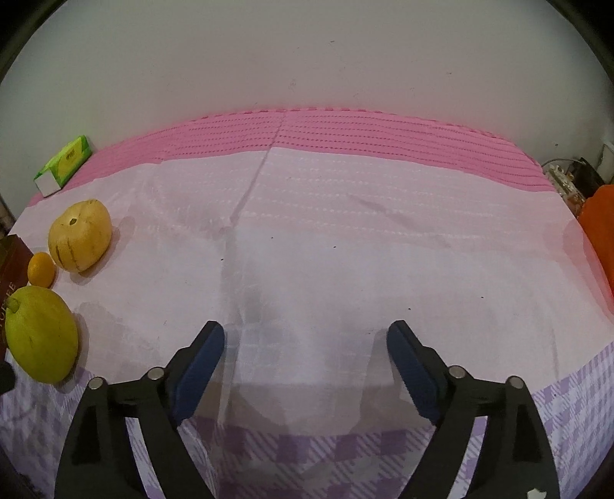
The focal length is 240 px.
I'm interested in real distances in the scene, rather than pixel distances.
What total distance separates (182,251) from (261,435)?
12.6cm

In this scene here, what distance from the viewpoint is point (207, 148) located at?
0.25 m

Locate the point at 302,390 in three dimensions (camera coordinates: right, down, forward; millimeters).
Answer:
(-1, 60, 99)

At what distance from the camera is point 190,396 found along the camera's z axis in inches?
2.70

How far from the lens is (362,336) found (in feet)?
0.38

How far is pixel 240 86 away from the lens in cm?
28.7

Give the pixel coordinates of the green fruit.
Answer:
(39, 340)

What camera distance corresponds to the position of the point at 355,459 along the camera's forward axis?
0.08m

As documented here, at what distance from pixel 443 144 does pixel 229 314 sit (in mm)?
338

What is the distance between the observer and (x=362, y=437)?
84 mm

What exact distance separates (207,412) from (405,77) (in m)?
0.45

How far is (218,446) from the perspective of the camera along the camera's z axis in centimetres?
7.9

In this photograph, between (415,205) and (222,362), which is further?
(415,205)

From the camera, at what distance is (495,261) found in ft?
0.47

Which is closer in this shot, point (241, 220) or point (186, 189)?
point (241, 220)

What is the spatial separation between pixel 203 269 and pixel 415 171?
0.22m

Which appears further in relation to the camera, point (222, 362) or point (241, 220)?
point (241, 220)

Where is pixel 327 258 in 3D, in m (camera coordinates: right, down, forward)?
(0.014, -0.002, 0.145)
